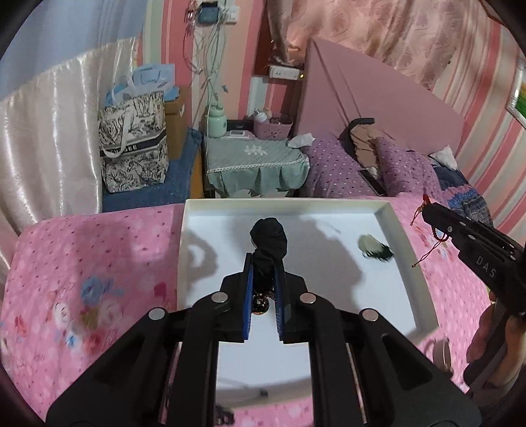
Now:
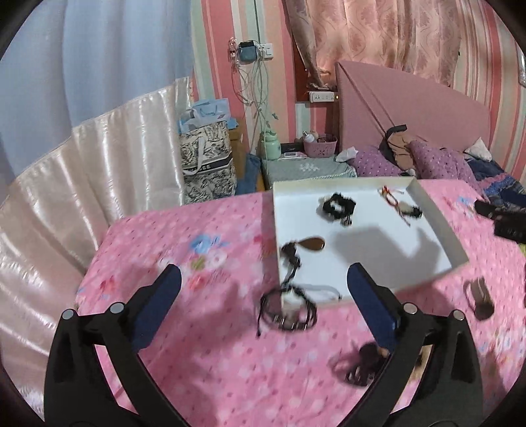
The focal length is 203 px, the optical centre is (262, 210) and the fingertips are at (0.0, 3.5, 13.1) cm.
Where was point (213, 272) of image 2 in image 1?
[108, 333]
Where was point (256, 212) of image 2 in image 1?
[162, 242]
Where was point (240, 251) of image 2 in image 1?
[137, 306]
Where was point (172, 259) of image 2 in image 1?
[66, 307]
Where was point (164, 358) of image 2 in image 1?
out of view
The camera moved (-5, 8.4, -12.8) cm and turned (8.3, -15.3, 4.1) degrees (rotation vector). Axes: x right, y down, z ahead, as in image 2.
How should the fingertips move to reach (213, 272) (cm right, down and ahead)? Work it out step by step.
Same point in image 1: (108, 333)
Lens distortion: too large to triangulate
Depth by eye ≈ 29.7 cm
Right of the camera ≈ -7.6 cm
Down from the camera ≈ 9.7 cm
Offset = (right, down, depth) - fingertips = (-7.6, 9.7, 29.7) - (0.0, 3.5, 13.1) = (-7.6, 6.2, 16.6) cm
Would closing now pinch that exact spot? no
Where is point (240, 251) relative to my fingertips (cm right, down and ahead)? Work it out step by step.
Same point in image 1: (137, 306)
Lens distortion: too large to triangulate
Depth by eye ≈ 32.8 cm
Right of the camera ≈ -3.7 cm
Down from the camera ≈ 6.7 cm
Offset = (right, down, depth) - fingertips = (-3.7, 6.7, 32.8) - (0.0, 3.5, 13.1) = (-3.7, 3.2, 19.7) cm
Would closing now pinch that exact spot? no
